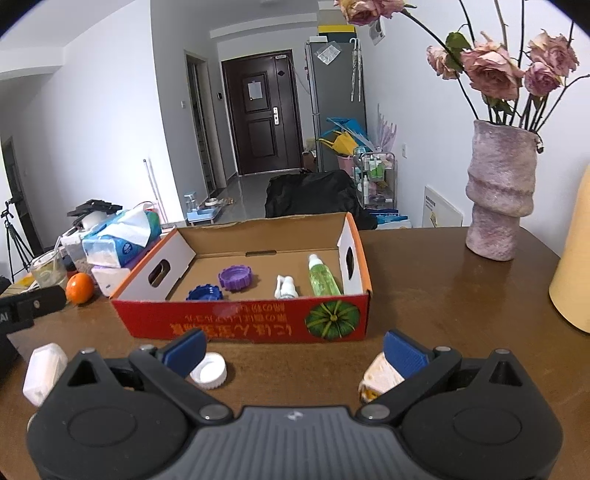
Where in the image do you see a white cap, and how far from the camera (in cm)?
[208,370], 26.9 cm

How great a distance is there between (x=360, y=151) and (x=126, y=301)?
2.15 m

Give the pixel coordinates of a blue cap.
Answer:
[205,294]

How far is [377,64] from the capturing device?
5.689 ft

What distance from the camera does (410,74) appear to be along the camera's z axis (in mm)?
1178

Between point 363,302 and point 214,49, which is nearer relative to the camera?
point 363,302

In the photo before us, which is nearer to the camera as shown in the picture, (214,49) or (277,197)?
(277,197)

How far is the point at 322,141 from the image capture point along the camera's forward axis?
2557 mm

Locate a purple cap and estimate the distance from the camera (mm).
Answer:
[238,278], 414 mm

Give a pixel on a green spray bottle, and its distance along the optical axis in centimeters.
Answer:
(322,278), 37.5 centimeters

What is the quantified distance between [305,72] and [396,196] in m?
3.23

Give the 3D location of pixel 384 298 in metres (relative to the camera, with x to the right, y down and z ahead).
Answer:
(0.121, 0.044, 0.365)

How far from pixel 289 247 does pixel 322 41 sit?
2772mm

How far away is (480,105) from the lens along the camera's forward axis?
0.67m

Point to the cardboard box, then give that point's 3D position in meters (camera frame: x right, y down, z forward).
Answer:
[236,325], at (-0.068, 0.066, 0.301)

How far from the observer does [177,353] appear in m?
0.10

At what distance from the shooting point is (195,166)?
118.70 inches

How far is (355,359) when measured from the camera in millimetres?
284

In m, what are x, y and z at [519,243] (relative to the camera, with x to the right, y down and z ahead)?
(0.481, -0.051, 0.446)

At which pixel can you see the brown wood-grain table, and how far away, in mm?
[443,314], 322 mm

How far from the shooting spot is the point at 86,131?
6.856 ft

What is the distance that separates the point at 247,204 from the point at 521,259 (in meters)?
3.08

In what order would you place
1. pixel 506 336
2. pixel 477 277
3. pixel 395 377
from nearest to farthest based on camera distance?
pixel 395 377
pixel 506 336
pixel 477 277
